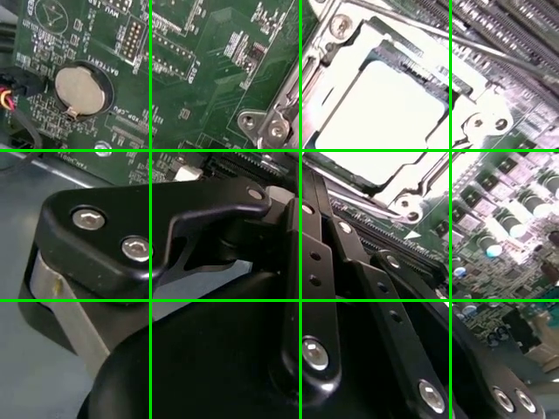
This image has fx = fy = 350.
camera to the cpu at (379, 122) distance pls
141 mm
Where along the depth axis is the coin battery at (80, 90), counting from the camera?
141 mm
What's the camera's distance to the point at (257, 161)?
161 mm
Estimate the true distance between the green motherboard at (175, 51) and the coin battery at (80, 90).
43 mm
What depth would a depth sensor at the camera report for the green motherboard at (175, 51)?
138 mm
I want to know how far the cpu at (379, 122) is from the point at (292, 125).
36 mm
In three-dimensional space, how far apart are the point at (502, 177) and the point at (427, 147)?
43 mm
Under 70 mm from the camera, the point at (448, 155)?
nope
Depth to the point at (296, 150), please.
150 mm
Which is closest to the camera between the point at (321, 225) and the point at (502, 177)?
the point at (321, 225)
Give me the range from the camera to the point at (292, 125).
144 mm
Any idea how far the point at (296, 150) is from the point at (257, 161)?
21 mm
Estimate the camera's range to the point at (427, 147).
149 mm
